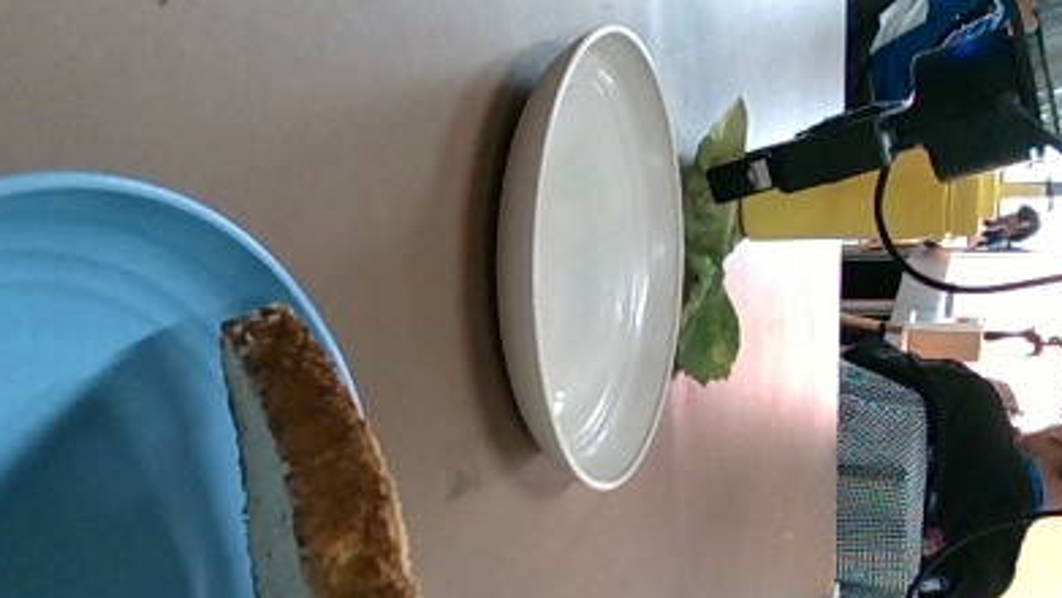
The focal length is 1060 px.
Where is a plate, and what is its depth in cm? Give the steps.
Position in the image: (588, 270)
Edges: (590, 33), (590, 485)
Span in pixels = 485 − 33 = 452 px
Actual span ≈ 19.5 cm
Distance from the camera = focal length × actual span ÷ span in pixels = 1060 × 19.5 ÷ 452 = 45.7 cm
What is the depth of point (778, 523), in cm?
104.2
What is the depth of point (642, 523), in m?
0.615
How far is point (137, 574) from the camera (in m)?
0.236
